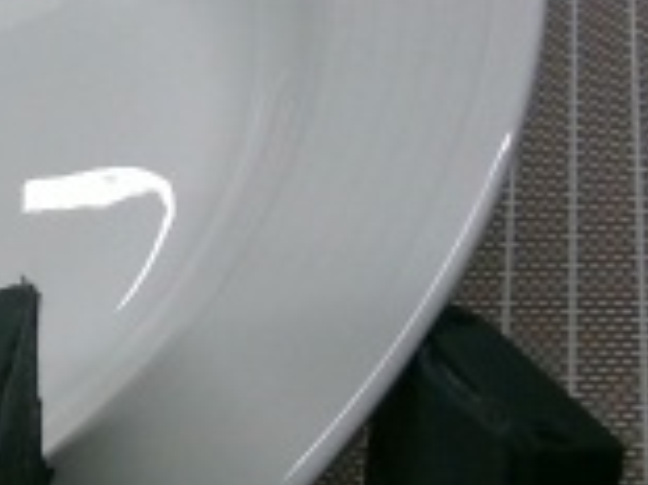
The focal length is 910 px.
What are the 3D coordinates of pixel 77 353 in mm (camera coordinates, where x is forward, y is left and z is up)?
(134, 37, -17)

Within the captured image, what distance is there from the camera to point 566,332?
20.0 cm

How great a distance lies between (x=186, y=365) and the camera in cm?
9.0

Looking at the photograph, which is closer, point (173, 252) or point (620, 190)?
point (173, 252)

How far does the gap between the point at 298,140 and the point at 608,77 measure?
0.154 m

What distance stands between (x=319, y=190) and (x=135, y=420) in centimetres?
3.0

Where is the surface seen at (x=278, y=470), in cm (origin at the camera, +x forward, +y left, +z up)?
(8.0, 0.4, -2.0)

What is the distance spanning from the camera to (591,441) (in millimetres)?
73

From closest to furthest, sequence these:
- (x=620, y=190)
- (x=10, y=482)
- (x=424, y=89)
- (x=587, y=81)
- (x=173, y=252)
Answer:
1. (x=10, y=482)
2. (x=424, y=89)
3. (x=173, y=252)
4. (x=620, y=190)
5. (x=587, y=81)

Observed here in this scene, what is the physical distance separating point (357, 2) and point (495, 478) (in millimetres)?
58

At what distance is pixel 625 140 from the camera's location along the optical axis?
225mm

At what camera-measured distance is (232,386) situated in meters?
0.087

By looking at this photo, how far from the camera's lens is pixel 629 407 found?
188 millimetres

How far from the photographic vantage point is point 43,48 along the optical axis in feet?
0.581

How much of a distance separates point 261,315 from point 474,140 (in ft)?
0.085

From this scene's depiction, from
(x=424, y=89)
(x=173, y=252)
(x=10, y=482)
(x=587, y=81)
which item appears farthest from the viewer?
(x=587, y=81)

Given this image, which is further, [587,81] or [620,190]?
[587,81]

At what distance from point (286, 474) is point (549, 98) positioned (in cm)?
17.7

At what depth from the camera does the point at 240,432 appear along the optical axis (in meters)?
0.084

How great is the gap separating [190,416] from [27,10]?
0.126 meters

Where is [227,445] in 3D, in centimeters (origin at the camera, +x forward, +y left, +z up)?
(8.3, 0.9, -1.9)

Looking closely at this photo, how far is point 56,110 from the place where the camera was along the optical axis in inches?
6.64

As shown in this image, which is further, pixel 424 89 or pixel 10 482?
pixel 424 89
